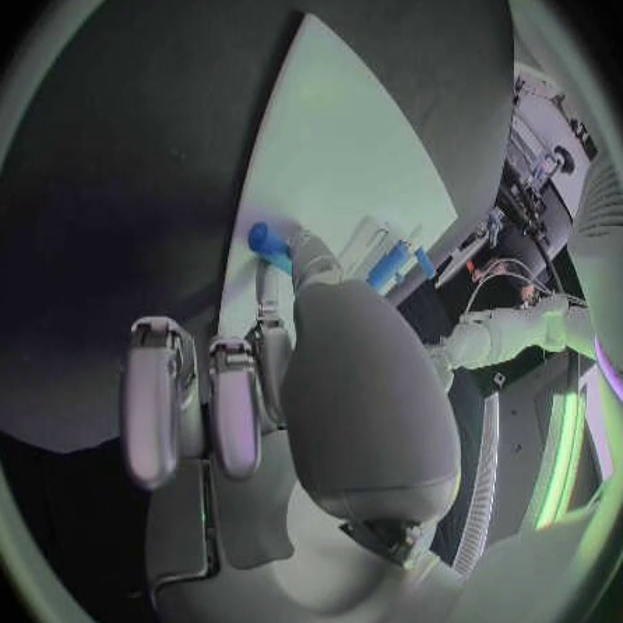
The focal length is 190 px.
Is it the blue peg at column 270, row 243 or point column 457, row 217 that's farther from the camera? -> Point column 457, row 217.
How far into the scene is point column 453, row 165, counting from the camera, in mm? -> 151 millimeters.
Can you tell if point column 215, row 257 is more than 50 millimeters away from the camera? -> Yes.
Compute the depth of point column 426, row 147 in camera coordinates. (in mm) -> 116 millimeters.
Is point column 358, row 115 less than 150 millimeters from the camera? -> Yes.
